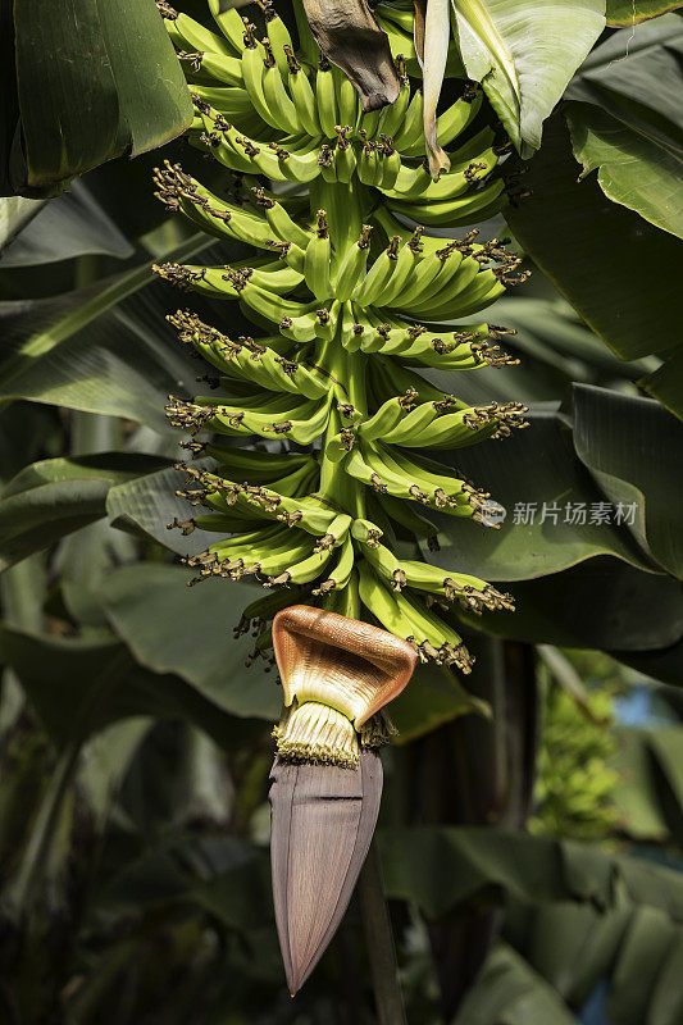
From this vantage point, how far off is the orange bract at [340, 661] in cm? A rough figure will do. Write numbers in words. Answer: one hundred twenty-eight centimetres
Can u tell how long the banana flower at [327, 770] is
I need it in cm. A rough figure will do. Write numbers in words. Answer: thirty-one centimetres
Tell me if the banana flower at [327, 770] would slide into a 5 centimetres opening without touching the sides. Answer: nope
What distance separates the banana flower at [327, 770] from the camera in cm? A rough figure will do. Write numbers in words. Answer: one hundred twenty-two centimetres
